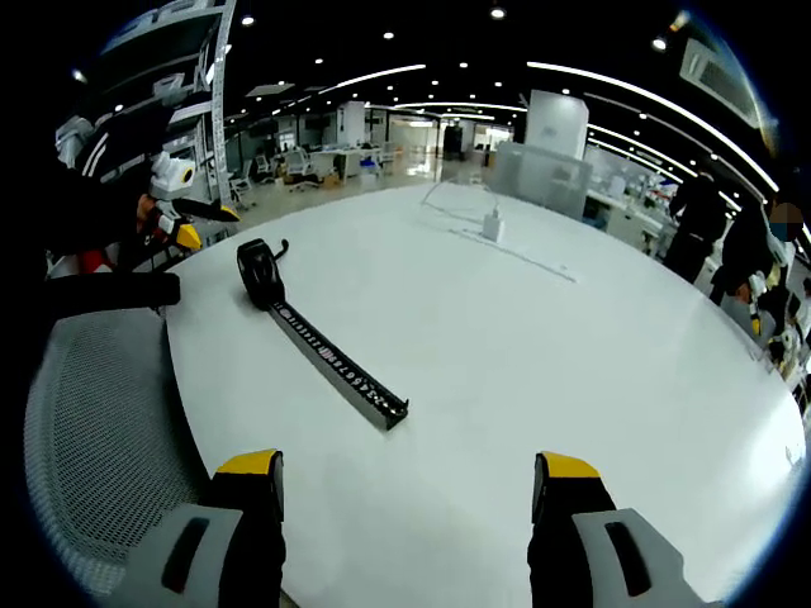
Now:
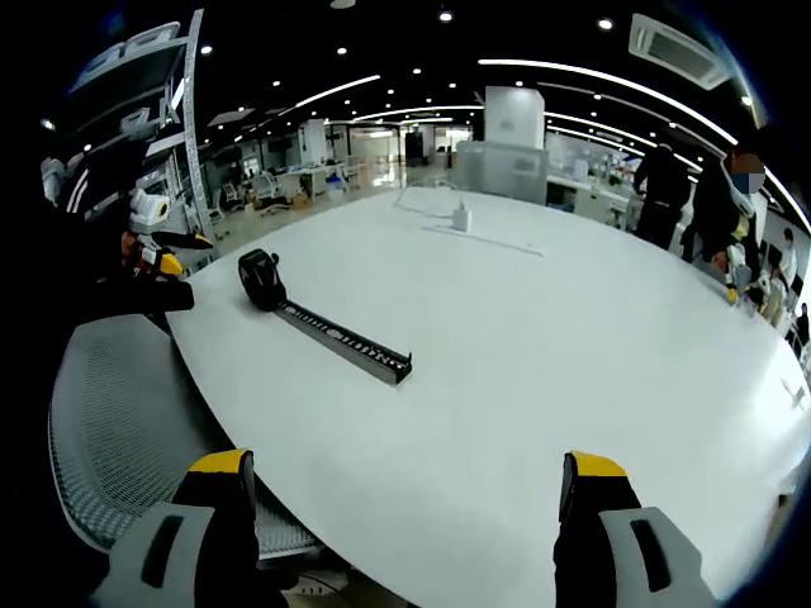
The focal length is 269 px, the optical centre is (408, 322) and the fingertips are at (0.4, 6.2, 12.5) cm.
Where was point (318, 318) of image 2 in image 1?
[312, 330]
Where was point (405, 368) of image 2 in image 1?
[399, 414]
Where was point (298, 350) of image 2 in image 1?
[288, 364]
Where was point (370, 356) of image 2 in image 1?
[362, 392]
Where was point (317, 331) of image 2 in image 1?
[308, 347]
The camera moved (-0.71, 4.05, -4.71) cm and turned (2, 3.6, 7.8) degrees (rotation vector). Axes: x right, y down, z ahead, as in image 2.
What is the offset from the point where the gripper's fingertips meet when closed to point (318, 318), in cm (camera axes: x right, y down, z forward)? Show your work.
Match in image 1: (312, 330)
Lens distortion: small
Without the rotation = (312, 330) rotated by (-2, -3.6, -7.8) degrees = (295, 354)
Disparity in y = 354 - 318 = 36 px
Pixels from centre = 354 - 322 = 32 px
Depth = (focal length · move down - pixels from centre · move ahead) / disparity = (269 · 4.05 - 32 · (-4.71)) / 36 = (1089.45 - (-150.72)) / 36 = 1240.17 / 36 = 34.4 cm
Right of the camera ≈ -11.9 cm
Down from the camera ≈ -0.5 cm
From the fingertips = (right, down, depth) - fingertips = (-11.9, -0.5, 34.4) - (0.4, 6.2, 12.5) = (-12.3, -6.7, 21.9) cm
If I closed now, would that point be between the fingertips? no
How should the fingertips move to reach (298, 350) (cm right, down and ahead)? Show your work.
Match in image 1: (288, 364)
Lens distortion: too large to triangulate
Depth by eye ≈ 29.9 cm
Right of the camera ≈ -13.0 cm
Down from the camera ≈ 3.3 cm
From the fingertips = (right, down, depth) - fingertips = (-13.0, 3.3, 29.9) - (0.4, 6.2, 12.5) = (-13.4, -2.9, 17.4) cm
If I closed now, would that point be between the fingertips? no
